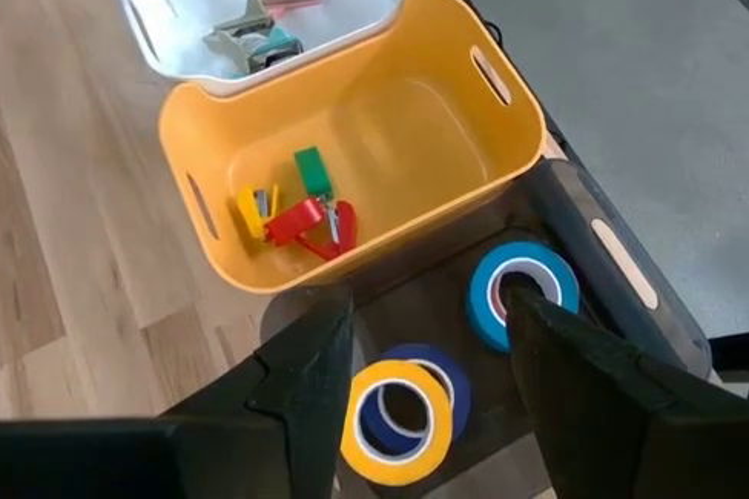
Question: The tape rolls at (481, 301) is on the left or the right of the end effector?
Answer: That's right.

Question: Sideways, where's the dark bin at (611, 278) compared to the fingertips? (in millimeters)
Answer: About 120 mm to the right, I think.

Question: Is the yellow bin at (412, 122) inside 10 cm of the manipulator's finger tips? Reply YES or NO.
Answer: NO

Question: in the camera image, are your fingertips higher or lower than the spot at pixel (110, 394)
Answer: In the camera image, the fingertips appear higher than the spot at pixel (110, 394).

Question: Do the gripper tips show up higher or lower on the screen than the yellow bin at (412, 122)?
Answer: In the shot, the gripper tips appear lower than the yellow bin at (412, 122).

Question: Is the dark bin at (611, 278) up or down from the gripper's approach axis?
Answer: In gripper coordinates, pointing straight at the dark bin at (611, 278) requires the gripper to move down.

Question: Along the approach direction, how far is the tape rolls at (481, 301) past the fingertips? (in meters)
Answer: Looks like 0.148 m.

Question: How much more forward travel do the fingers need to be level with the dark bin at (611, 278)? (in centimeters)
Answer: Estimated 16.5 cm.

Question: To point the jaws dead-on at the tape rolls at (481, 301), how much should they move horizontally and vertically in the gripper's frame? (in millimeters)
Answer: You'd move 40 mm to the right and 84 mm down.

